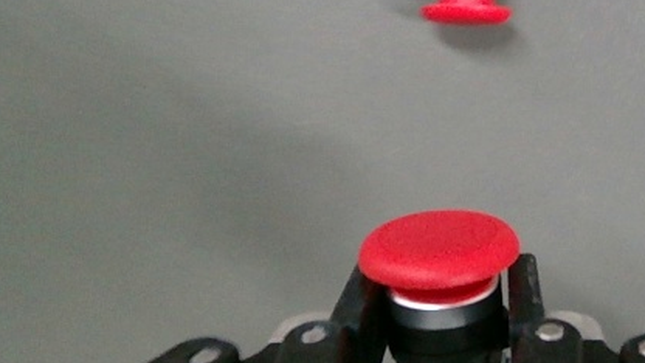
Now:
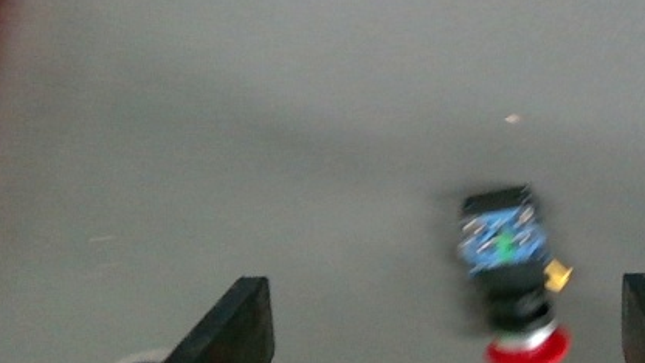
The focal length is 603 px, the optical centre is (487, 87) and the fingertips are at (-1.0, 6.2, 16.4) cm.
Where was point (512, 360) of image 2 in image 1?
[449, 7]
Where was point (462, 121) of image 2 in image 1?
out of view
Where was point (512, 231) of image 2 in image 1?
out of view
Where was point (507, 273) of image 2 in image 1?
out of view
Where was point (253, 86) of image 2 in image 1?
out of view
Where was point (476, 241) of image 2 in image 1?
out of view
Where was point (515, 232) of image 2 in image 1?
out of view
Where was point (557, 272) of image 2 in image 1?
out of view
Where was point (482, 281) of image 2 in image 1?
out of view
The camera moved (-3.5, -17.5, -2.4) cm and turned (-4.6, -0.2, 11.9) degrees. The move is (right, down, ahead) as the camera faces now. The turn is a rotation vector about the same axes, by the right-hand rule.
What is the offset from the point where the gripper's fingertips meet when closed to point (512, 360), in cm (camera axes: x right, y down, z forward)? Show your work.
Match in image 1: (449, 7)
Lens distortion: small
Corrected for the turn = (449, 7) rotated by (4.6, 0.2, -11.9) degrees = (430, -33)
Disparity in y = -33 − 360 = -393 px
Pixels from centre = -33 − 87 = -120 px
Depth = (focal length × move down − pixels from centre × move ahead) ÷ disparity = (603 × (-17.5) − (-120) × (-2.4)) ÷ (-393) = (-10552.5 − 288) ÷ (-393) = -10840.5 ÷ (-393) = 27.6 cm
Right of the camera = (x − centre x) × depth ÷ focal length = (512 − 487) × 27.6 ÷ 603 = 1.1 cm
Down from the camera = (y − centre y) × depth ÷ focal length = (360 − 87) × 27.6 ÷ 603 = 12.5 cm
From the fingertips = (right, down, depth) − fingertips = (1.1, 12.5, 27.6) − (-1.0, 6.2, 16.4) = (2.1, 6.3, 11.2) cm
Between the fingers? no
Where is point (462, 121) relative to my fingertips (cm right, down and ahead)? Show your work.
Match in image 1: out of view, so can't triangulate
Depth ≈ 28.4 cm
Right of the camera = (x − centre x) × depth ÷ focal length = (462 − 487) × 28.4 ÷ 603 = -1.2 cm
Down from the camera = (y − centre y) × depth ÷ focal length = (121 − 87) × 28.4 ÷ 603 = 1.6 cm
From the fingertips = (right, down, depth) − fingertips = (-1.2, 1.6, 28.4) − (-1.0, 6.2, 16.4) = (-0.2, -4.6, 12.0) cm
Between the fingers? no
